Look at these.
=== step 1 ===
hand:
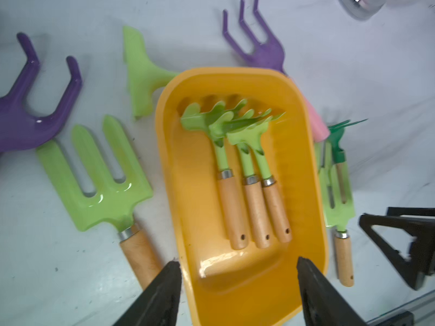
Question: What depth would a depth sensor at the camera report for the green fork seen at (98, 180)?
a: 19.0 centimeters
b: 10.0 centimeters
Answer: a: 19.0 centimeters

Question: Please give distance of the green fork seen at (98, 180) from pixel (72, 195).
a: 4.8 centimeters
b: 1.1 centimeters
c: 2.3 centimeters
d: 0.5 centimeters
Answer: c: 2.3 centimeters

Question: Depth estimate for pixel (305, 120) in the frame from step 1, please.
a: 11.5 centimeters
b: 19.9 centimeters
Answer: b: 19.9 centimeters

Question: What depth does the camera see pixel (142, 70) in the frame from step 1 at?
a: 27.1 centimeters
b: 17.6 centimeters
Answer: b: 17.6 centimeters

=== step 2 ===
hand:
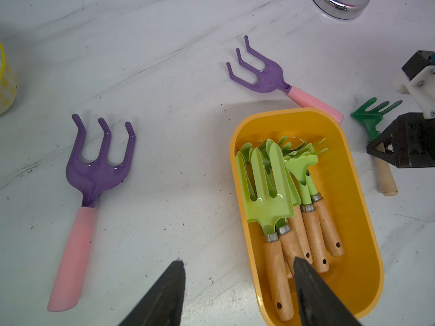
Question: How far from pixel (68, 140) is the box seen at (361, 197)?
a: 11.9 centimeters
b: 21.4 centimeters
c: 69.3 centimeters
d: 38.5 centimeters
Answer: d: 38.5 centimeters

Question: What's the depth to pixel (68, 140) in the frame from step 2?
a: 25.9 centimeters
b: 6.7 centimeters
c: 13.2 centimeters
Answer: a: 25.9 centimeters

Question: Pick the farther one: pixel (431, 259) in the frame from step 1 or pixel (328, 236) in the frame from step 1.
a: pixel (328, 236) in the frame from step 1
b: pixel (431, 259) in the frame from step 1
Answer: a: pixel (328, 236) in the frame from step 1

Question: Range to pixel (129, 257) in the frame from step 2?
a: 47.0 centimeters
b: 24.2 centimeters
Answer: b: 24.2 centimeters

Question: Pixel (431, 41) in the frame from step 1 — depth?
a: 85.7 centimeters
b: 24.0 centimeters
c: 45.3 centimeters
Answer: c: 45.3 centimeters

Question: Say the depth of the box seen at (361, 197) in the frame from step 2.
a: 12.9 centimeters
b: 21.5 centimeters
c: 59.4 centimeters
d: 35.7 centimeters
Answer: b: 21.5 centimeters

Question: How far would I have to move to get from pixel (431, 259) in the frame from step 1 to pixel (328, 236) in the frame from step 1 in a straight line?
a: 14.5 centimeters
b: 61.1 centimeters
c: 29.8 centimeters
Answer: a: 14.5 centimeters

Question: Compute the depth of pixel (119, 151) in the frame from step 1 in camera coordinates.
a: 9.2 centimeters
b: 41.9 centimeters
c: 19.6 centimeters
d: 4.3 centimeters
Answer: c: 19.6 centimeters

